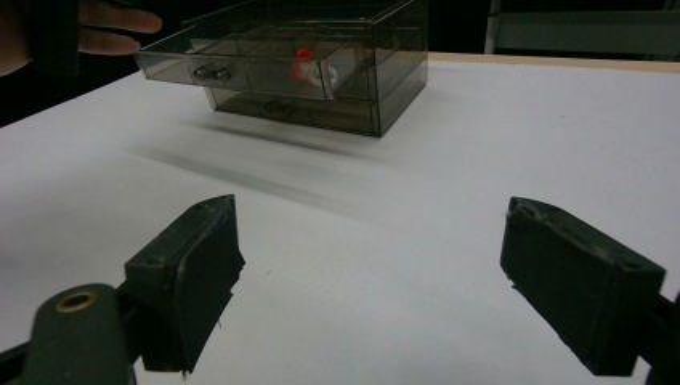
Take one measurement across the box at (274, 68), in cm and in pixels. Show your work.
Actual size ≈ 29.6 cm
Opposite edges: (141, 68), (425, 68)
Size in pixels = 425 - 141 = 284 px
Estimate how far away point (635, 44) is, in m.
1.295
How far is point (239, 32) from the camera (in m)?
0.415
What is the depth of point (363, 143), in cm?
33.2
